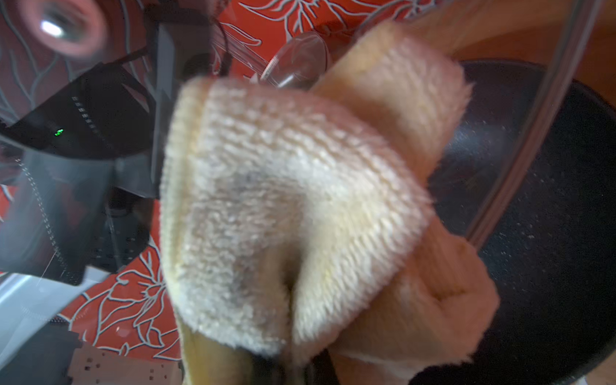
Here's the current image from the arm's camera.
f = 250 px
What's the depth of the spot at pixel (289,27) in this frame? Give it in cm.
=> ~61.9 centimeters
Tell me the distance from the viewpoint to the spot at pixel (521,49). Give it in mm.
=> ~311 millimeters
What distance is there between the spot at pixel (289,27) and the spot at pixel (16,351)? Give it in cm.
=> ~71.6 centimeters
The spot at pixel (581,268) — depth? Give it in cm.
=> ~21.2 centimeters
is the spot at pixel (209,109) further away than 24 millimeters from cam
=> yes
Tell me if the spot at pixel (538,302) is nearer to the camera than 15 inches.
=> yes
